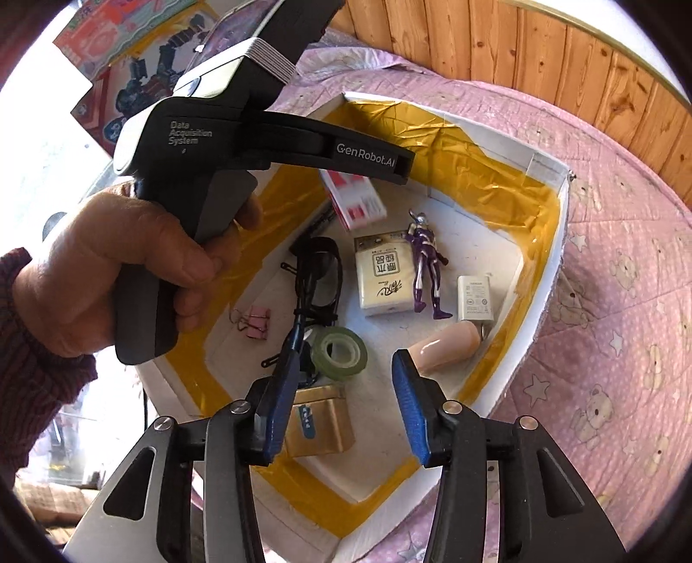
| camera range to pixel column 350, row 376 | 229 mm. |
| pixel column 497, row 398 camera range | 92 mm. |
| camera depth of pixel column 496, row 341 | 168 mm. |
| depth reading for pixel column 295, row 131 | 87 mm. |
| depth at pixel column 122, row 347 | 99 mm. |
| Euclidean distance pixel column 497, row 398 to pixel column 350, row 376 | 153 mm. |
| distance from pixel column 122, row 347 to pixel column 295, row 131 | 130 mm. |
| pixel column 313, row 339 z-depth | 223 mm. |
